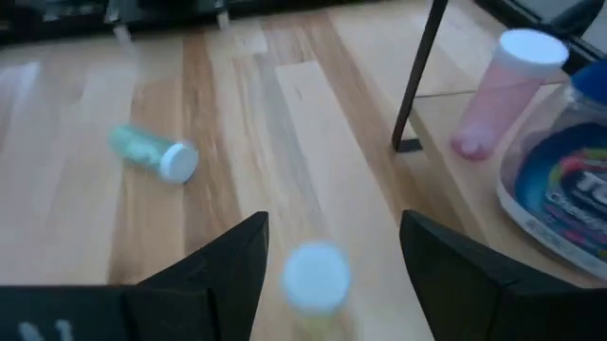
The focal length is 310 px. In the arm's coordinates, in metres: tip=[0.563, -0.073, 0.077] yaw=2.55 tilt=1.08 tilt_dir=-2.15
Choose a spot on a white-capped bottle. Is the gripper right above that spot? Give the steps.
White-capped bottle: pixel (315, 278)
Where the gripper would land: (336, 246)
Offset right in the picture: about -0.007 m
Offset up in the picture: about -0.012 m
Picture right, in the arm's axes = (cos(yaw), sin(yaw)) = (cos(2.55), sin(2.55)) = (-0.830, 0.558)
Picture up, in the arm's axes = (-sin(yaw), cos(yaw)) = (-0.558, -0.830)
Move = offset right * picture right + offset up * picture up = -0.007 * (-0.830, 0.558) + (-0.012) * (-0.558, -0.830) = (0.013, 0.006) m
New position = tip + move = (0.563, -0.073) + (0.013, 0.006) = (0.576, -0.067) m
Length of the move = sqrt(0.013^2 + 0.006^2) = 0.014 m
Lined up (within 0.02 m)? 0.014 < 0.02, so yes
